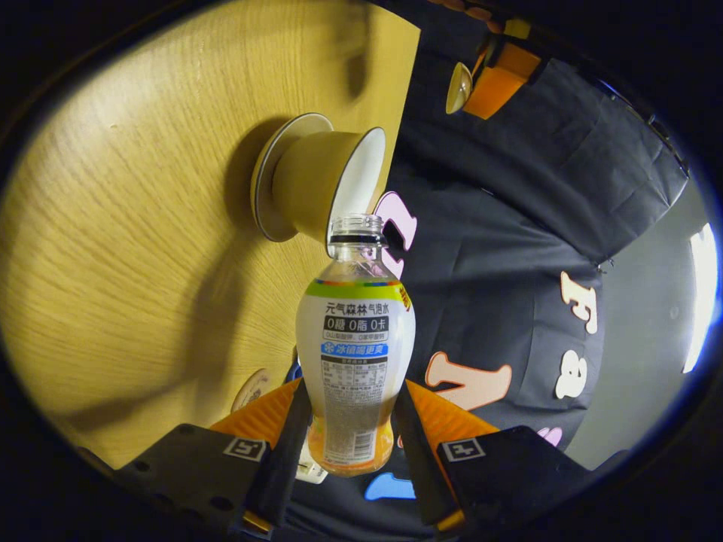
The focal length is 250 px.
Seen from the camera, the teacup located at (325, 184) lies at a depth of 10 centimeters.
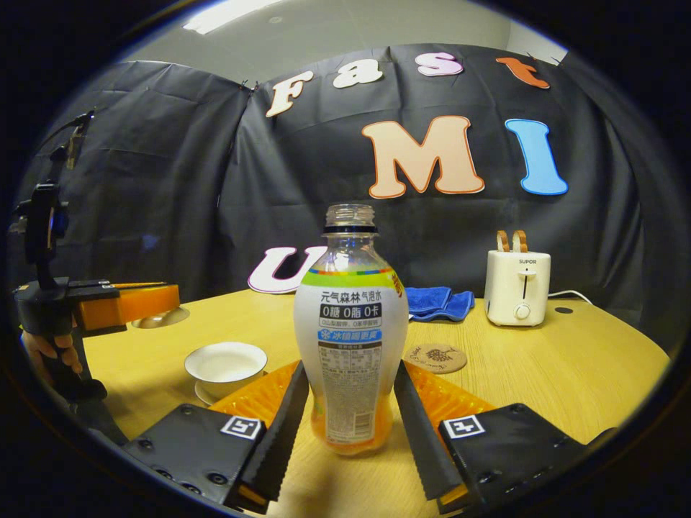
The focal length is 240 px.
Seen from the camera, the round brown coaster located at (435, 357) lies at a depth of 32 centimeters.
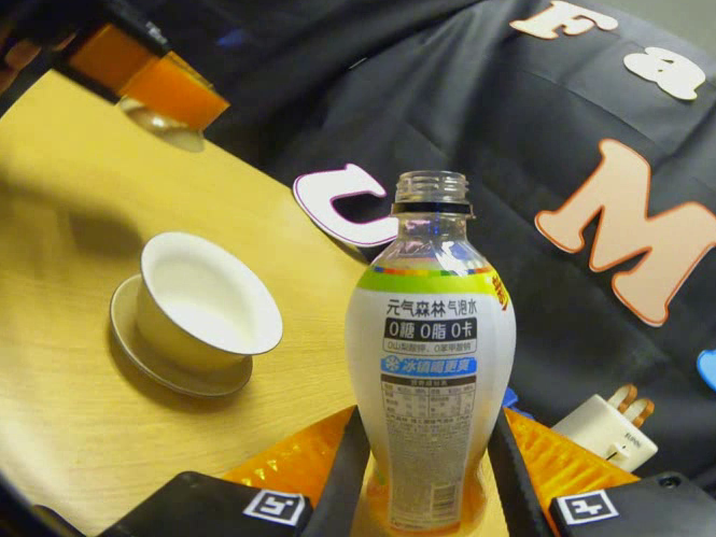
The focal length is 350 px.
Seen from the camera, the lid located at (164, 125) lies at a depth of 17 centimeters.
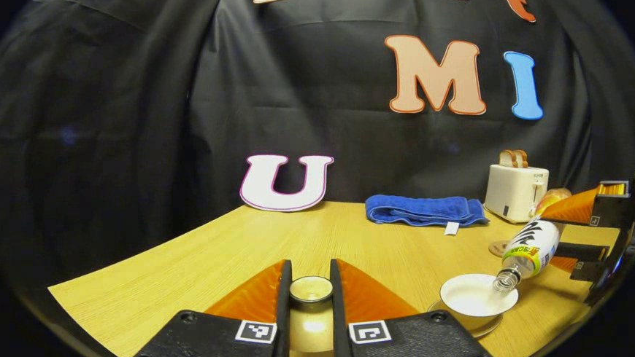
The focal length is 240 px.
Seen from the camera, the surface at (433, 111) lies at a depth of 72 centimeters.
